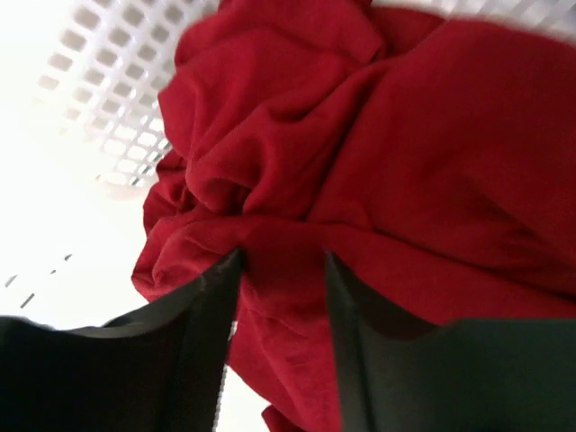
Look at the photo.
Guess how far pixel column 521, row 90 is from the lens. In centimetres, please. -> About 11.5 cm from the camera.
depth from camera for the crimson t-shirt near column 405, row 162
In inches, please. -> Around 5.0 in.
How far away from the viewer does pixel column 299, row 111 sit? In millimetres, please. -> I'd estimate 131 mm.
